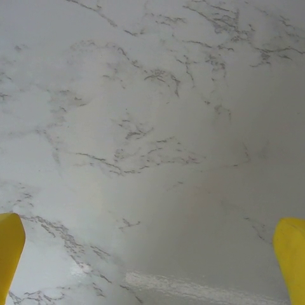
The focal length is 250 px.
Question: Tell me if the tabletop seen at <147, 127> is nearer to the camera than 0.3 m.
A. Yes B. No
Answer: A

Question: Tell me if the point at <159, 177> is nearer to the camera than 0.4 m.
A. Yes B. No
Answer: A

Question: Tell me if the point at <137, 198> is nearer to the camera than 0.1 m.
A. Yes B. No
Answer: B

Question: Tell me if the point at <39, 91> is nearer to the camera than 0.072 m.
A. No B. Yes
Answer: A

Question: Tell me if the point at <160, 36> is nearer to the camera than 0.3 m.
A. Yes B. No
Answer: A

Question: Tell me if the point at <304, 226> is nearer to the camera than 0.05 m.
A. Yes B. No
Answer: B

